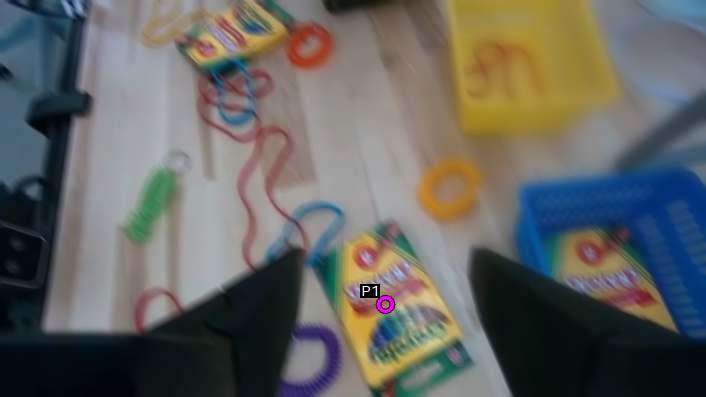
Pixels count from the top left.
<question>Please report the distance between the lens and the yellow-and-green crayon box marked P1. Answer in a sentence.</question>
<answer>The z-distance from the camera to the yellow-and-green crayon box marked P1 is 0.254 meters.</answer>
